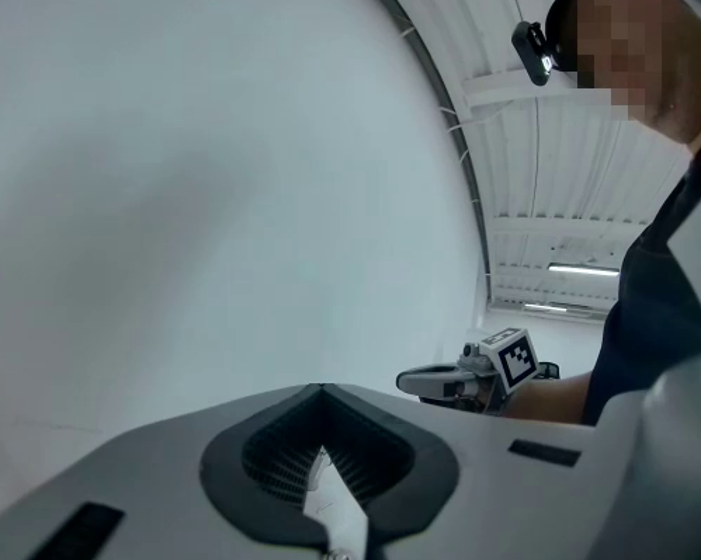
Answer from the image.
what depth is the surface at <349, 163> at
Answer: Depth: 516 mm.
Could you check if the surface at <395, 298> is closer to the camera than 2000 mm? Reply YES or NO.
Answer: YES.
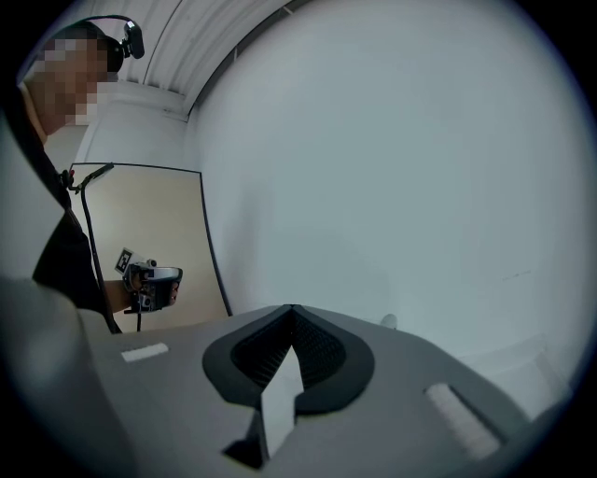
what depth is the surface at <228, 185> at
Answer: Depth: 662 mm.
Could you check if the surface at <198, 231> is closer to the camera than 2000 mm? Reply YES or NO.
Answer: YES.
